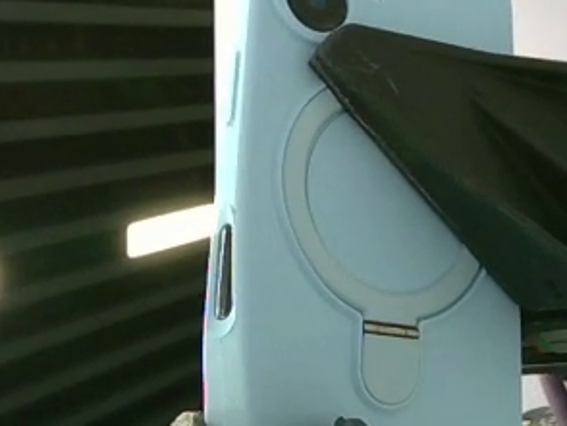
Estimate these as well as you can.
What's the z-distance of the point at (415, 367) from the camera? Give it in centimetres. Use a full sentence. -> The distance from the camera to the point at (415, 367) is 16.0 centimetres.
Please report the distance between the lens and the point at (263, 303). Give it in centimetres. Use a full sentence. -> From where the picture was taken, the point at (263, 303) is about 14.4 centimetres away.
distance from camera to the point at (319, 286)? Give it in centimetres. Use a full sentence. -> From where the picture was taken, the point at (319, 286) is about 15.0 centimetres away.
So how far away from us is the point at (392, 249) in this picture? Give it in centimetres. Use a full sentence. -> The camera depth at the point at (392, 249) is 16.3 centimetres.
